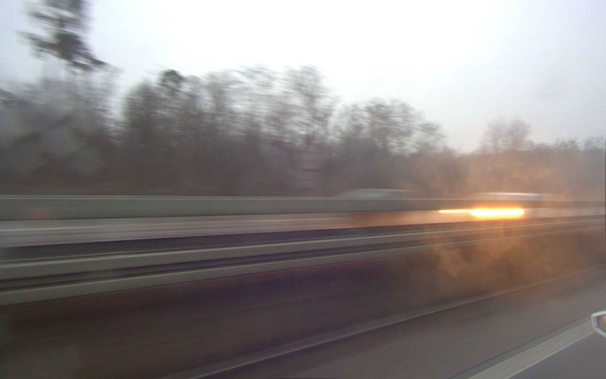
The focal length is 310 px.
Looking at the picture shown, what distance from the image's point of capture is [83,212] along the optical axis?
9.38 ft

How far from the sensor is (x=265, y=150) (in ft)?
134

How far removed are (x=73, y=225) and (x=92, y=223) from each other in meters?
0.15

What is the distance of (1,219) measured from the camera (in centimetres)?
256

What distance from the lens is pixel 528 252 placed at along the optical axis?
5.99m

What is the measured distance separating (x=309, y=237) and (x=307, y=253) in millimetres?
275

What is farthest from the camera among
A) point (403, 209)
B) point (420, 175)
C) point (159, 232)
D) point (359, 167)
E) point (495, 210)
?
point (420, 175)

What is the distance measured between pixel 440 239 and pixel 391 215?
2.95 feet

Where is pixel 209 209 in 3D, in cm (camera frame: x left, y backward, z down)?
(106, -341, 19)

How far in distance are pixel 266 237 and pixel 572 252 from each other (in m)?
6.39

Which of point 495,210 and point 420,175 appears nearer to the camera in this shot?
point 495,210

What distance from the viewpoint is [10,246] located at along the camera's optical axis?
300cm

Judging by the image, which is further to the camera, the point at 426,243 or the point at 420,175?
the point at 420,175

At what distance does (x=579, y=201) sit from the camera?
29.0 ft

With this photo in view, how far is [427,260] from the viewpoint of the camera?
562cm

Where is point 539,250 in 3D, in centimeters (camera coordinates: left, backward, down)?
(-456, -605, 110)

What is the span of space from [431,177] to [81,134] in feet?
146

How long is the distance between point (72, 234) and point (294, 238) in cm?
241

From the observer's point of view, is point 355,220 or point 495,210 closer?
point 355,220

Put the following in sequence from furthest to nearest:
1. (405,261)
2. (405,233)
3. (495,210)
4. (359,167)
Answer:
(359,167) > (495,210) > (405,261) > (405,233)

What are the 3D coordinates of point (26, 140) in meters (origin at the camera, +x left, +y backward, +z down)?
(27.57, -30.74, -4.87)

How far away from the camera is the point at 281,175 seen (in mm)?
32132

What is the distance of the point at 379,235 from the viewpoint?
4.67 meters
